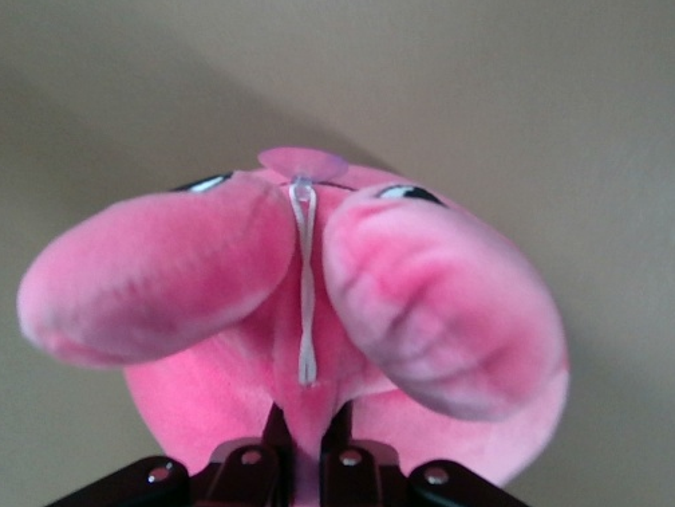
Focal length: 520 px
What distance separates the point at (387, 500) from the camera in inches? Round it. About 4 inches.
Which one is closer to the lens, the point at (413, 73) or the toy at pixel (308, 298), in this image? The toy at pixel (308, 298).
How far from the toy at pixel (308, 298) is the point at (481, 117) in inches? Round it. About 7 inches.
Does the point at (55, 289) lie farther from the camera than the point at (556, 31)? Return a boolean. False
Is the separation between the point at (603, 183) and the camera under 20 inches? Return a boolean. True
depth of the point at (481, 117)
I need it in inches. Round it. About 10 inches.
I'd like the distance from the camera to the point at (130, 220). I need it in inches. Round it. About 5 inches.
